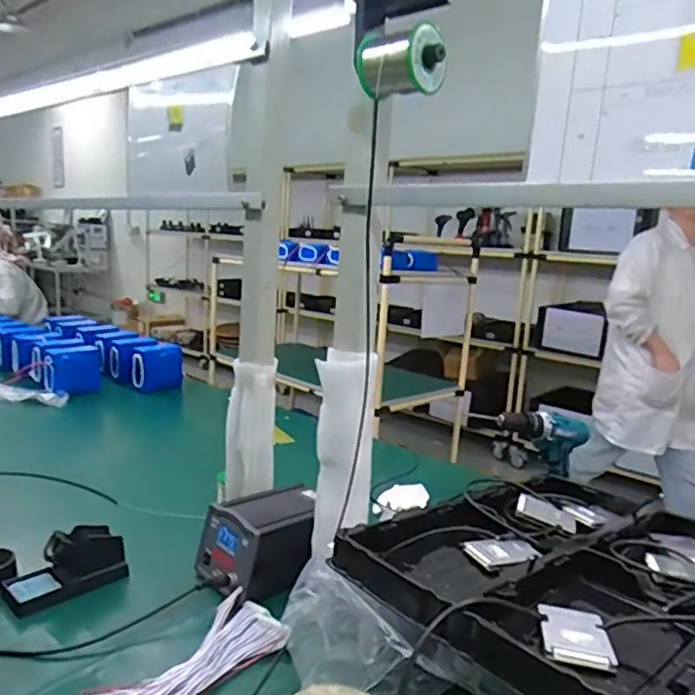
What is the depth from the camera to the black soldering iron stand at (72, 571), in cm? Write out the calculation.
Edges: (0, 591), (124, 542)
True size across the view ≈ 18.7 cm
Apparent size = √((124 - 0)² + (591 - 542)²) = 133 px
Focal length ≈ 580 px
Distance from the camera = focal length × true size / apparent size = 580 × 18.7 / 133 = 81.5 cm
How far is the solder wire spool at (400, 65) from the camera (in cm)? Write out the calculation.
Edges: (354, 60), (446, 60)
True size across the view ≈ 10.1 cm
Apparent size = 446 - 354 = 92 px
Distance from the camera = focal length × true size / apparent size = 580 × 10.1 / 92 = 63.7 cm
